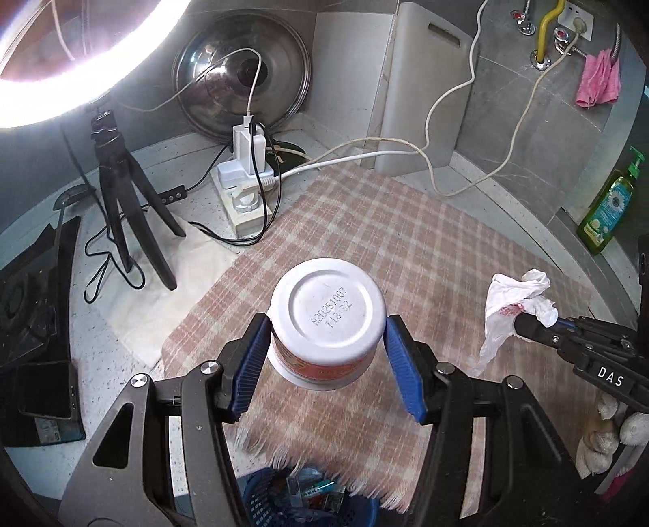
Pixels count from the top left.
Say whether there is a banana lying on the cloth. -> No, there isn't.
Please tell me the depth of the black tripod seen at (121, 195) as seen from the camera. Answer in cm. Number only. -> 16.8
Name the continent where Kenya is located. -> Africa
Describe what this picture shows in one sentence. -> A black gripper with blue pads is positioned around a white-lidded container on a checked cloth, with a tripod, cables, a metal lid and a green soap bottle around it on a counter.
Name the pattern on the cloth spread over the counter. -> A brown and cream check
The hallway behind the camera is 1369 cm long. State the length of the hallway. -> 1369 cm
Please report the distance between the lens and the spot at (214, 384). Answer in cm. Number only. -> 6.6
